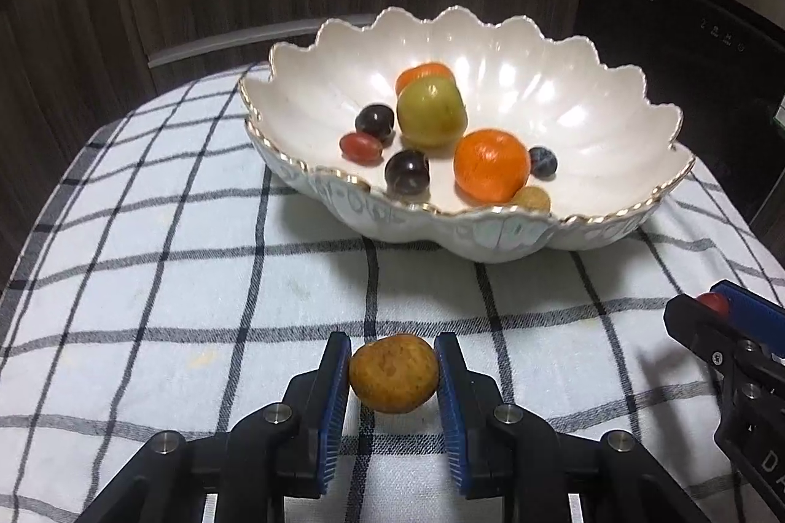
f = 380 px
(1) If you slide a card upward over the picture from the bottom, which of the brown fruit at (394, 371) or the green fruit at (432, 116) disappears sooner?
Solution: the brown fruit
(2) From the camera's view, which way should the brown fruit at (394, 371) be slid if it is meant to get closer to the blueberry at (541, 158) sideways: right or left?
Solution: right
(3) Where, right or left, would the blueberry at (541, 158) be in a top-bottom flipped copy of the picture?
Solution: right
